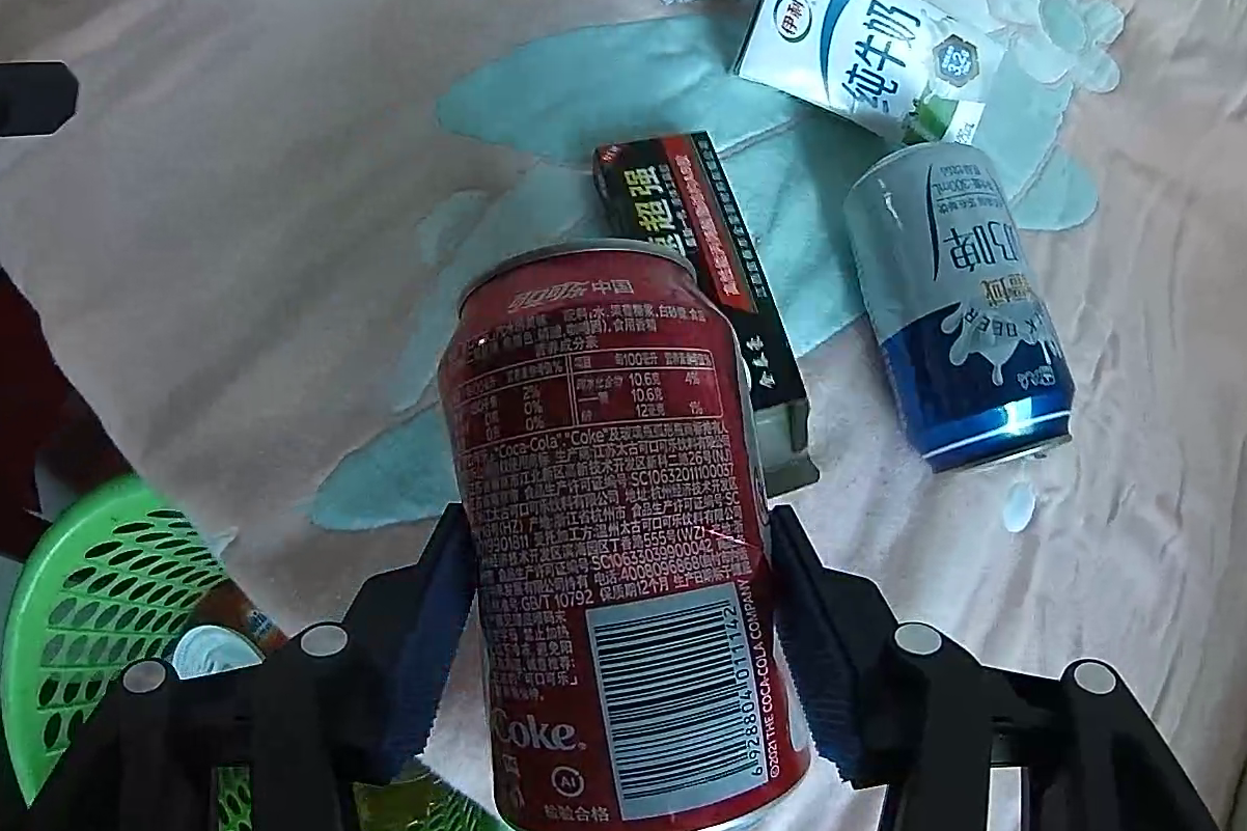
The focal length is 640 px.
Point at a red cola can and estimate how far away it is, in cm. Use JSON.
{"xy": [617, 535], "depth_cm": 9.6}
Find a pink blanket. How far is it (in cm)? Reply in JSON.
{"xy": [254, 120], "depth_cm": 21.5}
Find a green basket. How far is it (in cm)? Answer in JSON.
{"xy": [99, 587], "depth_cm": 23.6}
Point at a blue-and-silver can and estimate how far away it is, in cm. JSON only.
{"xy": [960, 302], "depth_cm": 17.9}
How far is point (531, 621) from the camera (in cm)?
9.4
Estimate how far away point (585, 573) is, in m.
0.094
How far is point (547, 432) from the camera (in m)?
0.102
